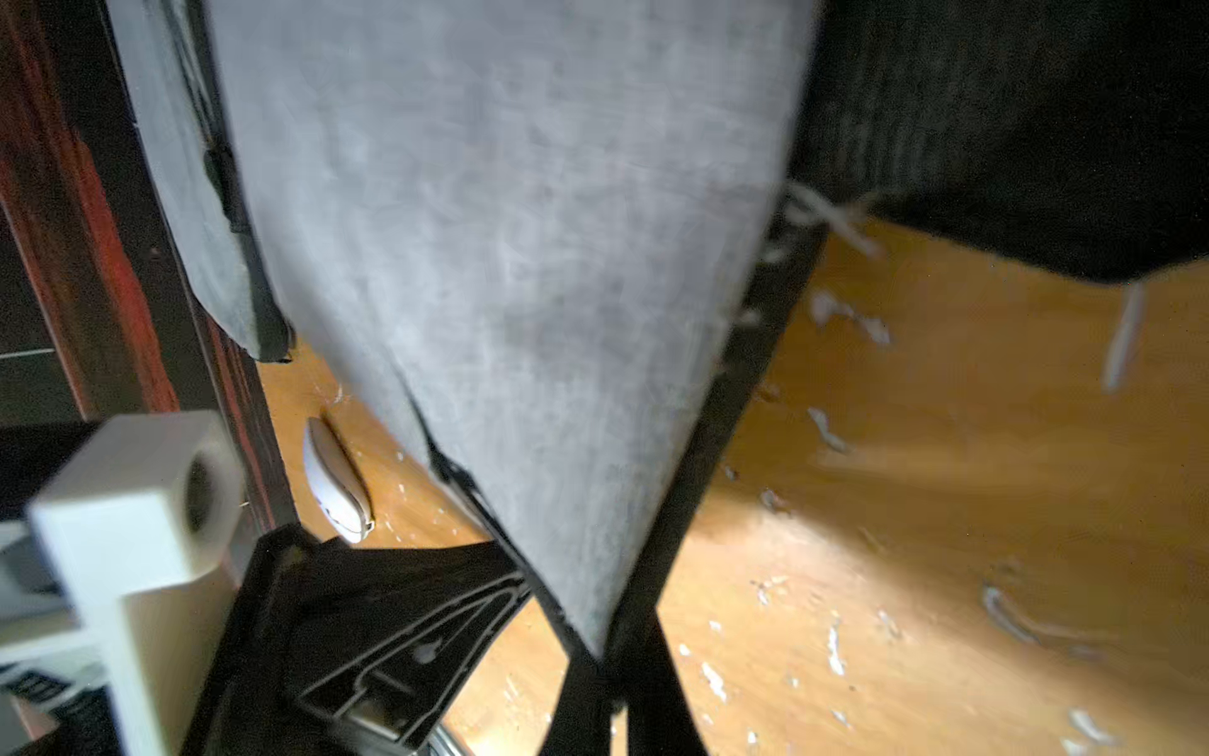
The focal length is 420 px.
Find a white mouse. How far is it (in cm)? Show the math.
Position in the image: (337, 484)
Opposite edges: (304, 429), (367, 536)
Apparent size = sqrt((367 - 304)^2 + (536 - 429)^2) = 124 px
Physical size: about 9.6 cm
Distance = focal length * physical size / apparent size = 420 * 9.6 / 124 = 32.5 cm
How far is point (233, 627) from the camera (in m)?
0.125
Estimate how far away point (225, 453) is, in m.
0.110
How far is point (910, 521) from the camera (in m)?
0.085
